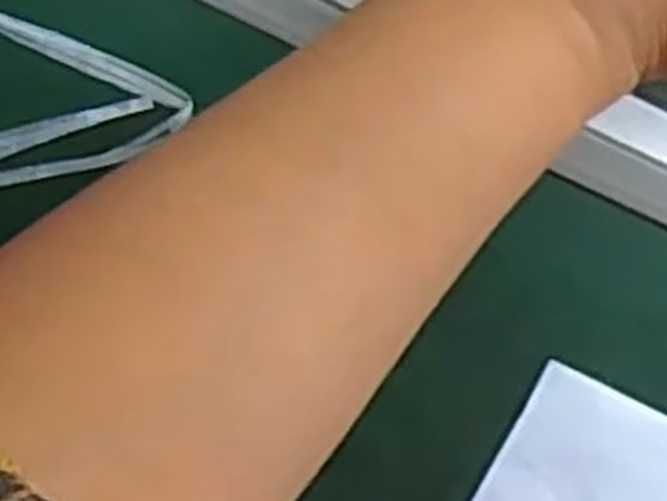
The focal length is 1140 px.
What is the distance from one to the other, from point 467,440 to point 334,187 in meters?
0.254

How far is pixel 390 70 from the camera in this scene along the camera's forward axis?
0.262 m

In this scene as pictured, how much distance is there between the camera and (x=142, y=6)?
428 millimetres

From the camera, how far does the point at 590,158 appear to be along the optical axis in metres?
0.466

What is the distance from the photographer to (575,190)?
47.0 cm

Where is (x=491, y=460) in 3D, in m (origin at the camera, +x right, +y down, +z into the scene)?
(0.062, 0.084, 0.487)

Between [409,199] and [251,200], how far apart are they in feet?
0.116

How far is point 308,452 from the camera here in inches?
10.69

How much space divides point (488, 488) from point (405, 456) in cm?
3.6

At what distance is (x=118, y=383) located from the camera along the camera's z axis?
0.231 metres

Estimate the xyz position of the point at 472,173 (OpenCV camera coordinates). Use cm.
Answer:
(3.0, -1.8, 26.3)

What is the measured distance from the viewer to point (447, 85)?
258 millimetres

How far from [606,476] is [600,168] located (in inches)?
5.01

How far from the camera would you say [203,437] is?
0.241 metres

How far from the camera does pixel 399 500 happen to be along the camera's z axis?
1.584ft

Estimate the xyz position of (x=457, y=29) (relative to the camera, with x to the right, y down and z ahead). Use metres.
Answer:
(0.028, -0.051, 0.267)
